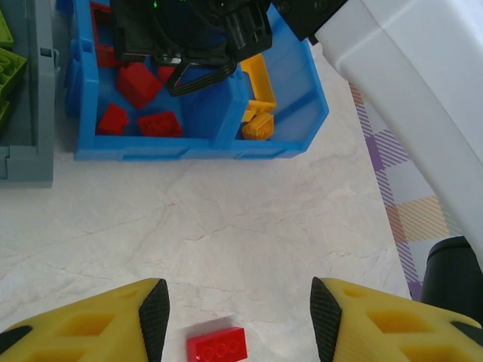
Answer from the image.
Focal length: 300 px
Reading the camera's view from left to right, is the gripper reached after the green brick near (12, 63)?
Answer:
yes
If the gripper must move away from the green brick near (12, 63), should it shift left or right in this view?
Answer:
right
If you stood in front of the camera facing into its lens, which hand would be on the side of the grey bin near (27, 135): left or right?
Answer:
right
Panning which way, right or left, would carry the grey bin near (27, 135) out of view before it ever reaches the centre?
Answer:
right
